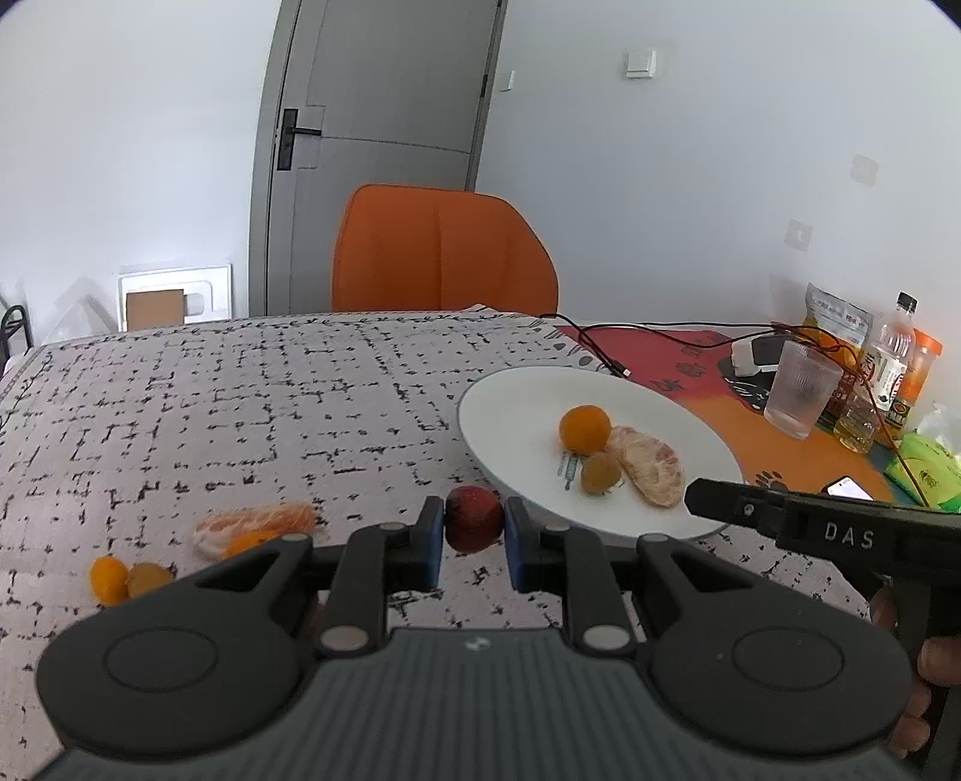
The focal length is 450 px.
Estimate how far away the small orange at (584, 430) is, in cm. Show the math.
Physical size ≈ 3.7 cm
Edge pixels: (558, 430), (610, 430)
Size in pixels = 610 - 558 = 52 px
Depth = focal length × physical size / size in pixels = 450 × 3.7 / 52 = 32.0 cm
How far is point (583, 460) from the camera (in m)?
0.317
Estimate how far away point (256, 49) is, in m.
1.039
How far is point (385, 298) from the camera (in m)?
0.732
